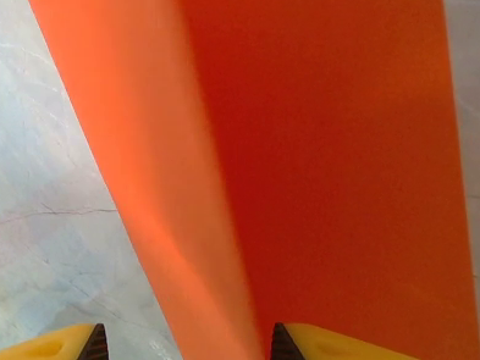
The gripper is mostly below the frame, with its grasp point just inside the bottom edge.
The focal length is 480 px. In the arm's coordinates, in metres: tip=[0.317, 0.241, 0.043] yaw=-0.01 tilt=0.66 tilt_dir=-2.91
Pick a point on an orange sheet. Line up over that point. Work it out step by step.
Orange sheet: at (244, 31)
Going straight down, the gripper lands at: (266, 254)
Gap right in the image: about -0.009 m
Gap up in the image: about 0.053 m
Image right, in the arm's axes = (cos(yaw), sin(yaw)) = (cos(-0.01), sin(-0.01)) = (1.000, -0.010)
Image up, in the arm's axes = (-sin(yaw), cos(yaw)) = (0.010, 1.000)
Move = gap right * image right + gap up * image up = -0.009 * (1.000, -0.010) + 0.053 * (0.010, 1.000) = (-0.008, 0.053) m
New position = tip + move = (0.317, 0.241) + (-0.008, 0.053) = (0.309, 0.294) m
Distance to move = sqrt((-0.008)^2 + 0.053^2) = 0.054 m
Lined up before the move (within 0.02 m)? 0.054 >= 0.02, so no
